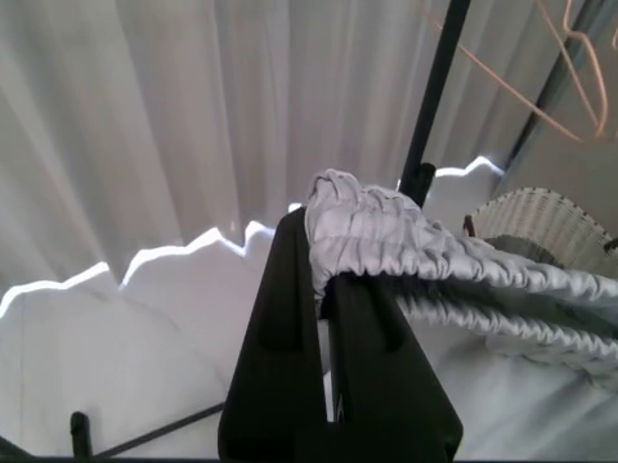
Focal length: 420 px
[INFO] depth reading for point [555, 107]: 143 centimetres.
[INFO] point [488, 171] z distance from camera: 183 centimetres.
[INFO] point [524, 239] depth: 115 centimetres.
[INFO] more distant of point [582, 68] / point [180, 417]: Point [582, 68].
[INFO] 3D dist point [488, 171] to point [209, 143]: 123 centimetres.
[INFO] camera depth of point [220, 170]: 124 centimetres.
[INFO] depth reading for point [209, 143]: 117 centimetres.
